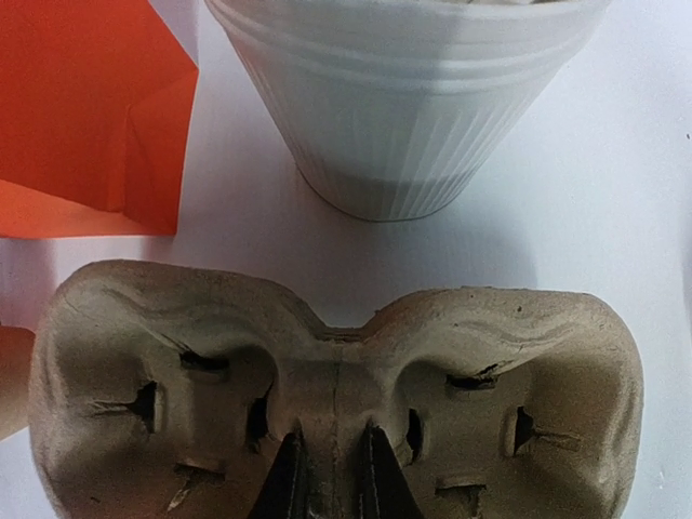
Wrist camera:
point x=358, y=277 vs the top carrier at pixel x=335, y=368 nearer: The top carrier at pixel x=335, y=368.
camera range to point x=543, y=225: 188 millimetres.
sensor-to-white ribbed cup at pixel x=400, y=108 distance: 71 millimetres.
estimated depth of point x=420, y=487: 120 millimetres.
